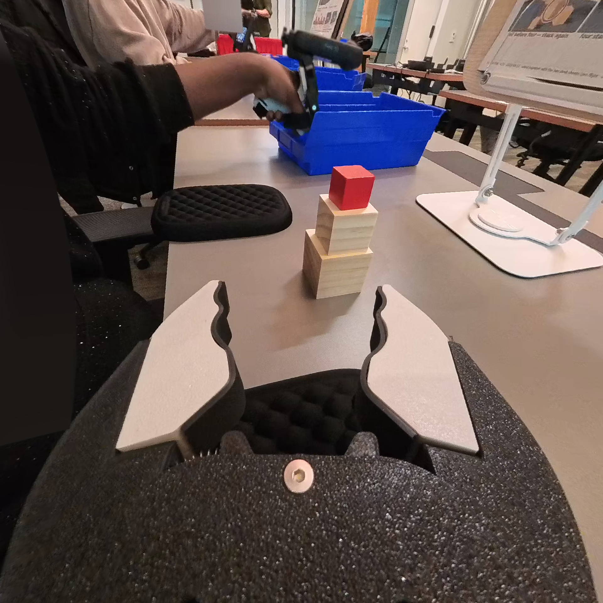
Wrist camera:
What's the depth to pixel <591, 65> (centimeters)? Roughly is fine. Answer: 25cm.
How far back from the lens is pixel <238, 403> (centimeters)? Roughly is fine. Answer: 8cm.
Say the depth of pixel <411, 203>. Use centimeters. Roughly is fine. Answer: 43cm.
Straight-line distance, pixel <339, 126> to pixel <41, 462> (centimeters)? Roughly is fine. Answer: 54cm.
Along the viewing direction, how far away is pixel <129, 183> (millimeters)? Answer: 1004mm.
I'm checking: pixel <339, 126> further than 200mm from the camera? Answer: Yes.
